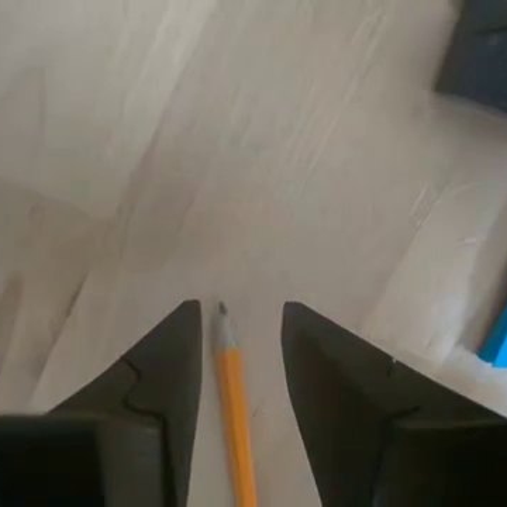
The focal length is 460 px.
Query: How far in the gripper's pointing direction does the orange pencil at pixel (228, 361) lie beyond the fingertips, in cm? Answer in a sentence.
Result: Looking down the gripper's axis, the fingertips are behind the orange pencil at pixel (228, 361) by 2.8 centimetres.
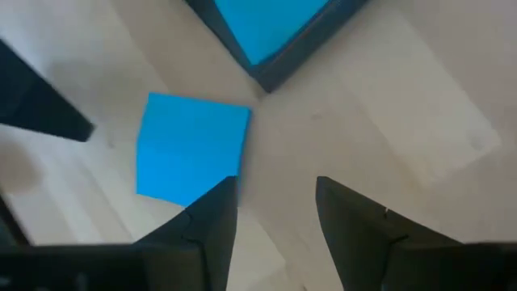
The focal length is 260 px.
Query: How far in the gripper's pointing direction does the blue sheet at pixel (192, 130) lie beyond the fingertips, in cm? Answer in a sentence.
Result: Looking down the gripper's axis, the fingertips are behind the blue sheet at pixel (192, 130) by 7.2 centimetres.
